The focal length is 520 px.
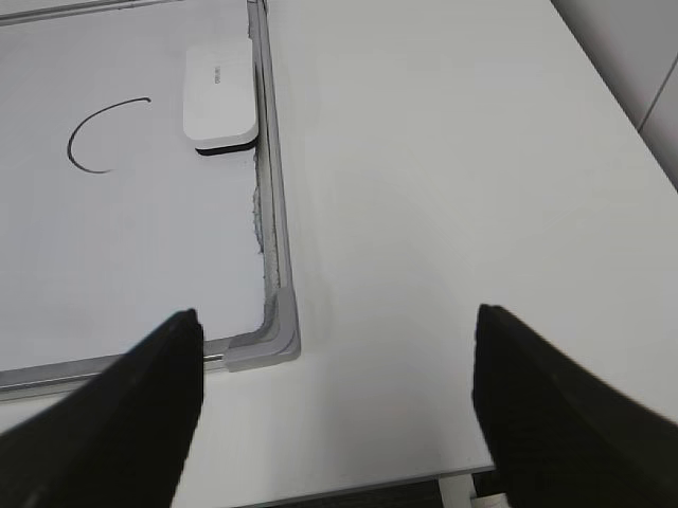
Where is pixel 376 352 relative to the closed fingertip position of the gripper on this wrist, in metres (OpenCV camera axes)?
(0.024, 0.051, 0.215)

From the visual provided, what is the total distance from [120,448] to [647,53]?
18.63 inches

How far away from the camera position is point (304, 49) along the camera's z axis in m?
0.532

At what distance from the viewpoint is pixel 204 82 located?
1.501 feet

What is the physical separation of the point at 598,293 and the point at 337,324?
0.174 metres

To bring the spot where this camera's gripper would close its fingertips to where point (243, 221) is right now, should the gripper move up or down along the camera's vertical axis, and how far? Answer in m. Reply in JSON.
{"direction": "up", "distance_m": 0.035}

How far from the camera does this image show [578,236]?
1.231 feet

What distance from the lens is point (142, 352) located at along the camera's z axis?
0.095 metres

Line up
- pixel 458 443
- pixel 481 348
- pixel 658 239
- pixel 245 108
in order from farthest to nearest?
pixel 245 108
pixel 658 239
pixel 458 443
pixel 481 348

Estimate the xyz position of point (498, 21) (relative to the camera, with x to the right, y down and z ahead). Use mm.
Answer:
(160, -217, 534)

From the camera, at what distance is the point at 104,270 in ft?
1.248

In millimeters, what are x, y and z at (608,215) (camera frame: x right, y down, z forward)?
(195, -14, 383)

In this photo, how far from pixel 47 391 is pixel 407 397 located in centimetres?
22.6

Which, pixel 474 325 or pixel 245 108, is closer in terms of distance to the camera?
pixel 474 325

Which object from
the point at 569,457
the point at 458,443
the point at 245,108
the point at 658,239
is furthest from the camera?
the point at 245,108

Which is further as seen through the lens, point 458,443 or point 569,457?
point 458,443

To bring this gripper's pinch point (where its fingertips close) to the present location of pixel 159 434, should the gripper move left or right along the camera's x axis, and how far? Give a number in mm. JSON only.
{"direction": "left", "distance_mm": 31}

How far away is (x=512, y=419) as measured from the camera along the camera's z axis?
0.327ft

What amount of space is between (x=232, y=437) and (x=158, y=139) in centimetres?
26.9

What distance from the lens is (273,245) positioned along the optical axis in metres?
0.377

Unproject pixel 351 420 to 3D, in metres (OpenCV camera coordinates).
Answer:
(0.006, 0.112, 0.313)

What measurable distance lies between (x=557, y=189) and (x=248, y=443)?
0.942 ft

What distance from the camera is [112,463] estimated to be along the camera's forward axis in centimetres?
7.4

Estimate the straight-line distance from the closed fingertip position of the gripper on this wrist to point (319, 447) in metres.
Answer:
0.210

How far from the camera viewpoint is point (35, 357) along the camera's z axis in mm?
344

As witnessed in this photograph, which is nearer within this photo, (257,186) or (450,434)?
(450,434)

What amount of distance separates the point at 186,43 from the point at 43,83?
145 millimetres
